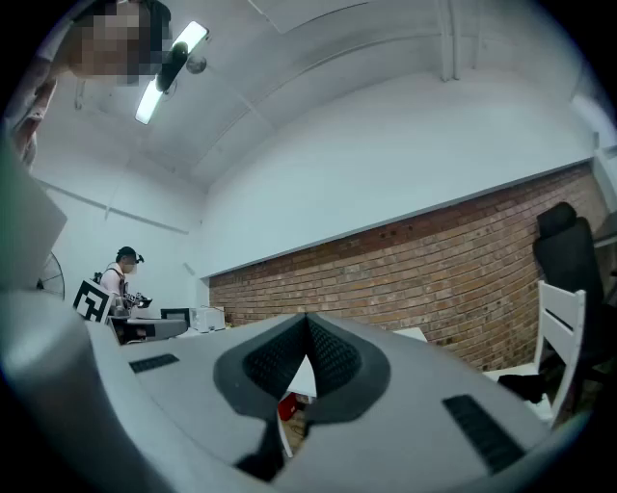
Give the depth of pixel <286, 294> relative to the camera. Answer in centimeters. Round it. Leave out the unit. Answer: 118
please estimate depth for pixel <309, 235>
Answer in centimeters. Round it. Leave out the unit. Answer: 103
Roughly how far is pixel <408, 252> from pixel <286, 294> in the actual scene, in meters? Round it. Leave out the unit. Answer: 0.97
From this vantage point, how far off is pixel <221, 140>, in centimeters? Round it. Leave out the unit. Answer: 158
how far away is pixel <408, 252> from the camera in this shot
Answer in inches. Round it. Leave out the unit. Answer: 32
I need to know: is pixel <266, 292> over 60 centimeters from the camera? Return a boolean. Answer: true
